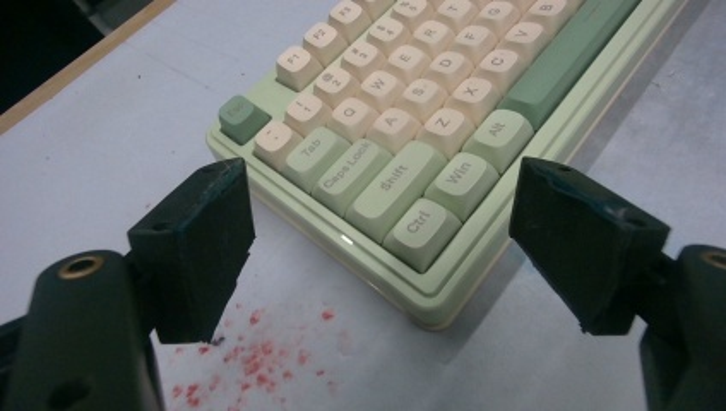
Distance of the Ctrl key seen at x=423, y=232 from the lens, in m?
Approx. 0.122 m
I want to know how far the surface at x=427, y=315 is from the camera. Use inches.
Approx. 4.8 in
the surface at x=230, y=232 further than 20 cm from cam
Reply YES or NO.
NO
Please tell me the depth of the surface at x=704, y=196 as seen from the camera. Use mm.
Approx. 131 mm
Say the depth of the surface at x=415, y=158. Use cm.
Approx. 13.7 cm
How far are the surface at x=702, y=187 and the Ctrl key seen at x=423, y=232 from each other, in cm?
Approx. 10.4 cm
